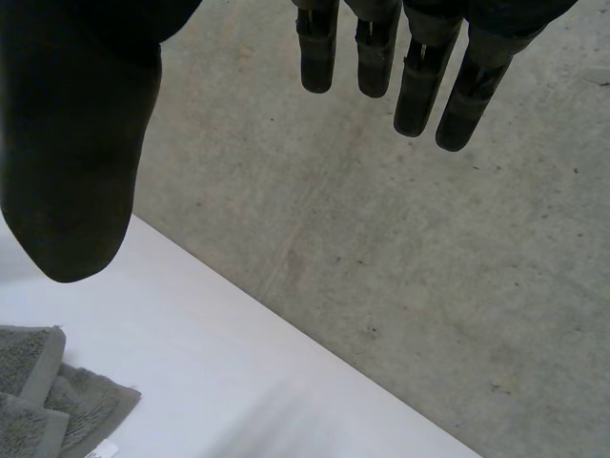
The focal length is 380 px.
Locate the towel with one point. x=44, y=389
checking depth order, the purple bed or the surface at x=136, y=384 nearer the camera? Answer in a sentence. I'd need a view that shows the purple bed, and this one doesn't.
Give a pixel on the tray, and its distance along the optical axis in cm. I can't spot any tray.
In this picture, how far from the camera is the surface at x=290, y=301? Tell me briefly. Around 70cm.
